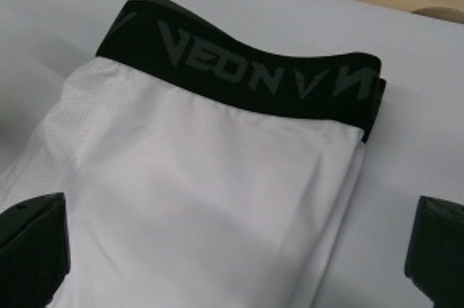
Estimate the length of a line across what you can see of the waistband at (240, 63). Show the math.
Actual span ~ 14.1 cm
Opposite edges: (111, 29), (379, 101)
Span in the image = sqrt((379 - 111)**2 + (101 - 29)**2) = 278 px
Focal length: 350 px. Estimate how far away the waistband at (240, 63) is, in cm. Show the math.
Depth = focal length * actual span / span in the image = 350 * 14.1 / 278 = 17.8 cm
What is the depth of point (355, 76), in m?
0.154
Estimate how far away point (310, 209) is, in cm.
15.8
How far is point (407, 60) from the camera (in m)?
0.187
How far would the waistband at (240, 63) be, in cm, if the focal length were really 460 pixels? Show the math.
Depth = focal length * actual span / span in the image = 460 * 14.1 / 278 = 23.3 cm
